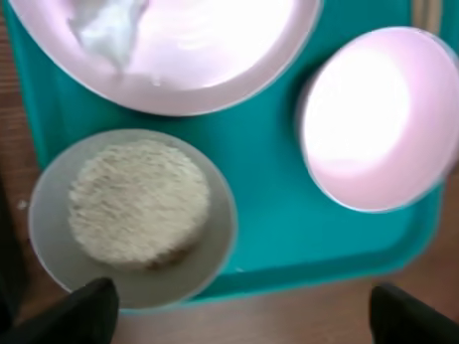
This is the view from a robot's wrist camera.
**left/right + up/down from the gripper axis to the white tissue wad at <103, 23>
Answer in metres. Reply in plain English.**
The sideways and vertical offset from the gripper's axis to the white tissue wad at <103, 23> is 0.087 metres to the left and 0.072 metres up.

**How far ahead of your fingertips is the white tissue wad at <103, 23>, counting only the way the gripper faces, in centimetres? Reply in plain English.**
Ignoring sideways offset, the white tissue wad at <103, 23> is ahead of the fingertips along the approach axis by 14.9 centimetres.

